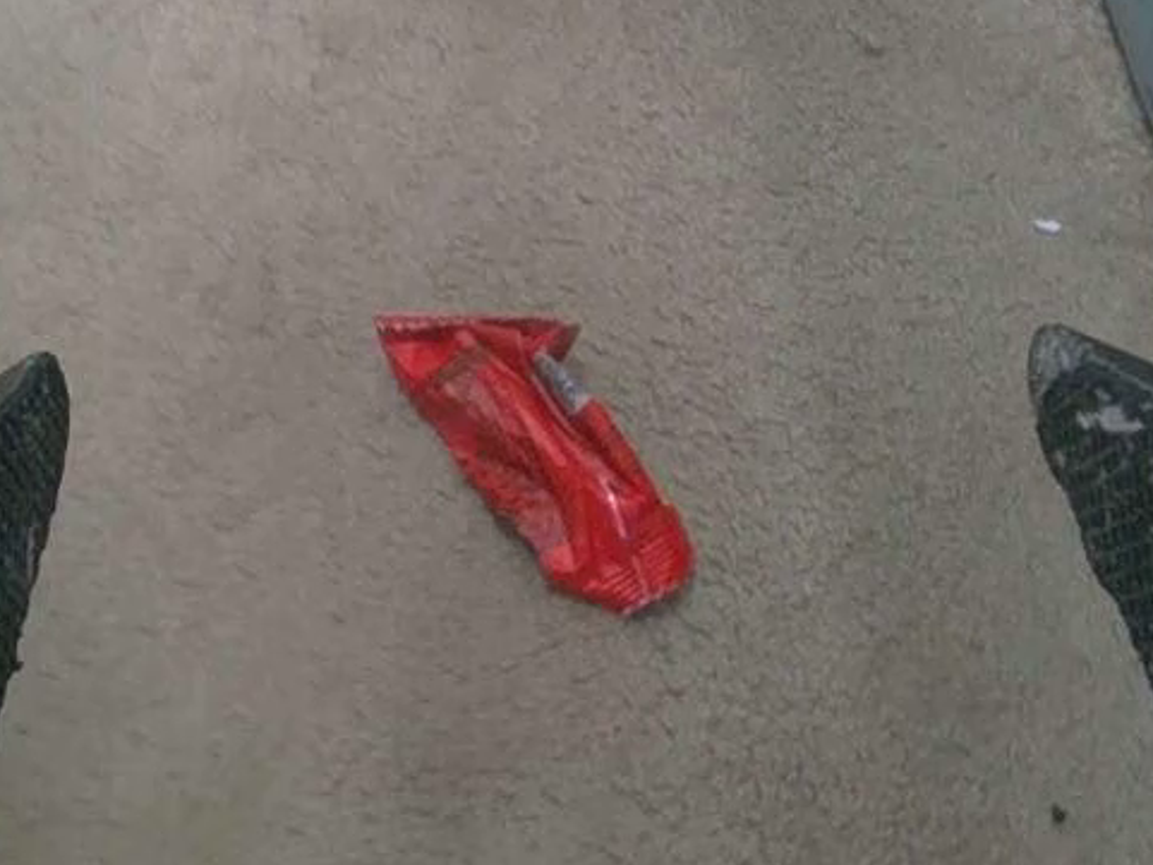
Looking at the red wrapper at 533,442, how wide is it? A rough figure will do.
3 cm
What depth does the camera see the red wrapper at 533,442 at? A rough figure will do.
26 cm
